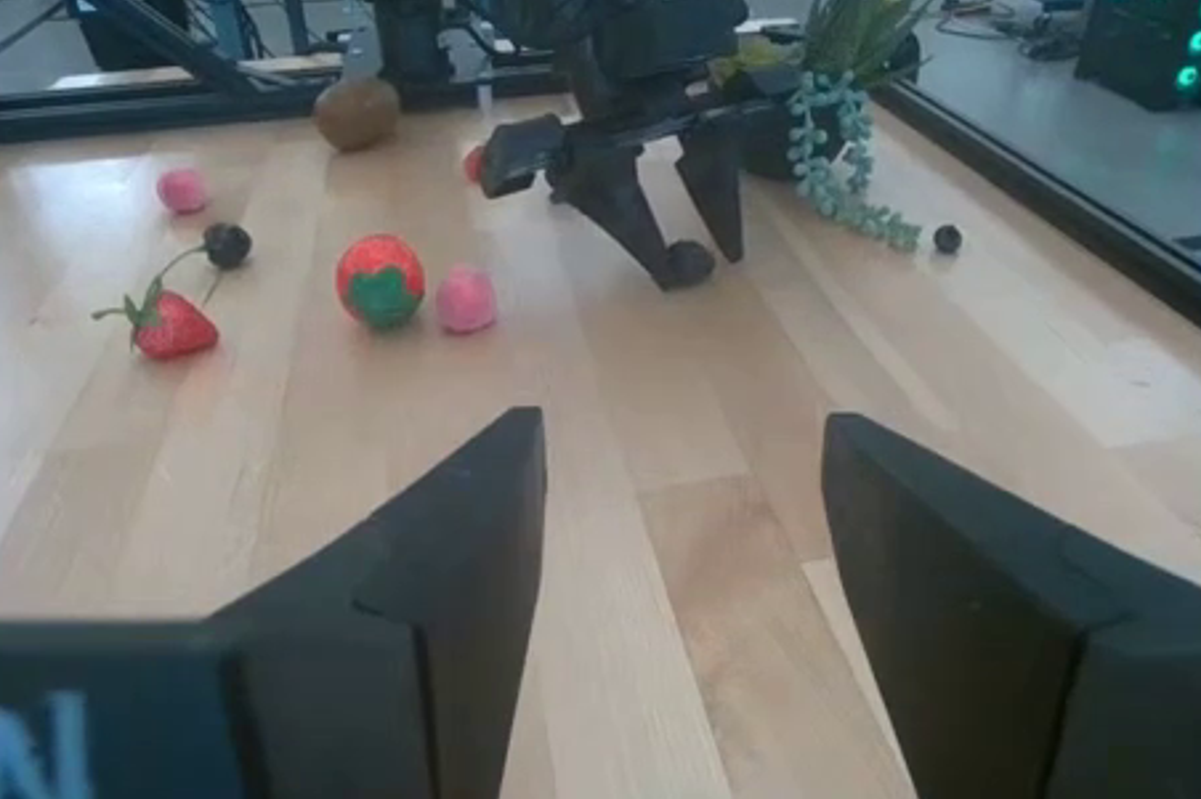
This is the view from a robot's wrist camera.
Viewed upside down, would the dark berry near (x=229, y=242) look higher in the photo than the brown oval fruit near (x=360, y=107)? yes
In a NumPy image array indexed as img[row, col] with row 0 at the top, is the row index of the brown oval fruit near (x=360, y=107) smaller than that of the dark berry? yes
